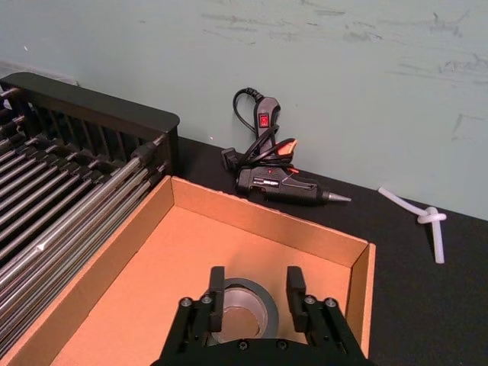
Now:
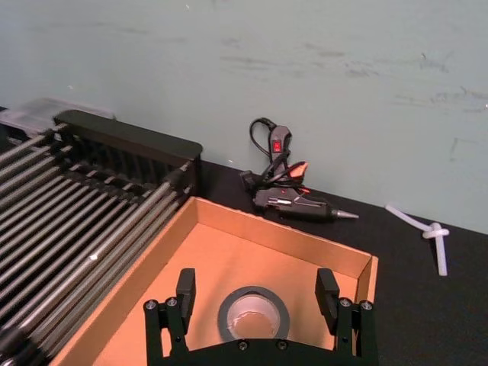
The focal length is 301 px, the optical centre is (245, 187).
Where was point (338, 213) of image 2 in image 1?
[330, 195]
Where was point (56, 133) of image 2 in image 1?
[4, 100]
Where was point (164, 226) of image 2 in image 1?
[134, 208]
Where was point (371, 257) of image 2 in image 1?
[368, 244]
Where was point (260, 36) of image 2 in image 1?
out of view
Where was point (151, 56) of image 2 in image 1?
[119, 11]
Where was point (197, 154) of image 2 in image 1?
[173, 126]
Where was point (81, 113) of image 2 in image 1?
[36, 76]
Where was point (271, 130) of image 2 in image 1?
[258, 102]
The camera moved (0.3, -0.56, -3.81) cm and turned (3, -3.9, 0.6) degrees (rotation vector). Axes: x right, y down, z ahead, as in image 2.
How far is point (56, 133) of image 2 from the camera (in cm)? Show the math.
In image 1: (4, 100)
Lens distortion: small
With the camera's turn undone = (4, 100) rotated by (-3, 3.9, -0.6) degrees = (38, 123)
Parallax in x = 38 - 56 = -18 px
Pixels from centre = 38 - 245 = -207 px
Depth = (focal length * move right - pixels from centre * move ahead) / parallax = (301 * 0.3 - (-207) * (-3.81)) / (-18) = (90.3 - 788.67) / (-18) = -698.37 / (-18) = 38.8 cm
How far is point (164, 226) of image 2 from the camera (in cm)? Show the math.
In image 1: (134, 208)
Lens distortion: small
With the camera's turn undone = (134, 208) rotated by (-3, 3.9, -0.6) degrees = (157, 224)
Parallax in x = 157 - 164 = -7 px, too small to triangulate
Depth ≈ 31.0 cm
